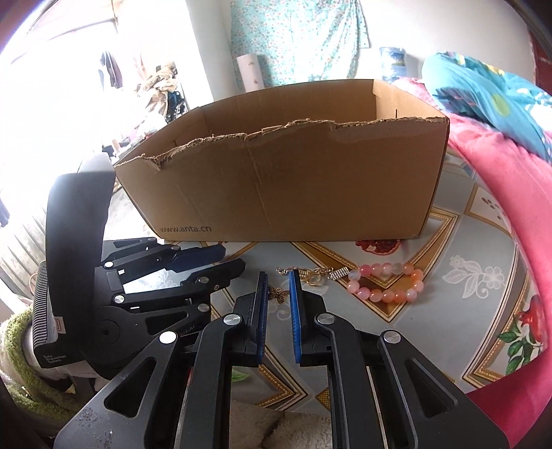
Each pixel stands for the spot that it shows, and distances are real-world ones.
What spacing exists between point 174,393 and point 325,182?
14.5cm

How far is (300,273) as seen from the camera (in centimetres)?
17.1

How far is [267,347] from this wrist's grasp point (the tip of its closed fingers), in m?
0.050

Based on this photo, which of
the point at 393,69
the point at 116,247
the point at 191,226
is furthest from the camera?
the point at 393,69

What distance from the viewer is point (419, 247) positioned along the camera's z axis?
0.527 ft

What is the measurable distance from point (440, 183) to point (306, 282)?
0.197 meters

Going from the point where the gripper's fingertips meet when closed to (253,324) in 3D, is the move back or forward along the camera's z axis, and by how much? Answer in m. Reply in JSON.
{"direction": "back", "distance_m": 0.051}

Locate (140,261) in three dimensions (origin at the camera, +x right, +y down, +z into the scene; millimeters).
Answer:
(-110, 27, 136)

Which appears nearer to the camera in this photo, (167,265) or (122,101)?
(167,265)

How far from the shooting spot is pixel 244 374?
0.120 m

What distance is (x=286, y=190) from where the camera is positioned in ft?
0.504

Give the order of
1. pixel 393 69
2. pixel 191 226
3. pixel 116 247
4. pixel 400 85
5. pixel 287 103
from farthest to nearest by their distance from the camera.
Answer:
1. pixel 393 69
2. pixel 400 85
3. pixel 287 103
4. pixel 191 226
5. pixel 116 247

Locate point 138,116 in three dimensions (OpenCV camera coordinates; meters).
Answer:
(-1.380, -1.060, 1.480)

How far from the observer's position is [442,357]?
91 millimetres

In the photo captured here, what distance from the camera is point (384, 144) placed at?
0.375ft

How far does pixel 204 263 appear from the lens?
18.1 cm

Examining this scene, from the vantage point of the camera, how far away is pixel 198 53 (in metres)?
1.220

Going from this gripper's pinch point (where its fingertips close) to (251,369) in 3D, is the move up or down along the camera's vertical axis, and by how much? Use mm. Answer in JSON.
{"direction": "down", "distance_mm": 61}

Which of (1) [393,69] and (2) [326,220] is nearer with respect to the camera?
(2) [326,220]

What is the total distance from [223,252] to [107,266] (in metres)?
0.108

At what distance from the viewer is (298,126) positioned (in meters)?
0.116

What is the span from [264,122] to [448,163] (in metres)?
0.286

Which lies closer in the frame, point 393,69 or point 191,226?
point 191,226

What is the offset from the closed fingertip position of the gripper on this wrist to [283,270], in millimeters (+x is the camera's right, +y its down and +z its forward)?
(0, 0, 48)

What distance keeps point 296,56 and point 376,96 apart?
1.929 meters

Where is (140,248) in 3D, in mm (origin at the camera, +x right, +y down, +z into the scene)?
(-122, 18, 152)

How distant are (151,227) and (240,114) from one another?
0.226 m
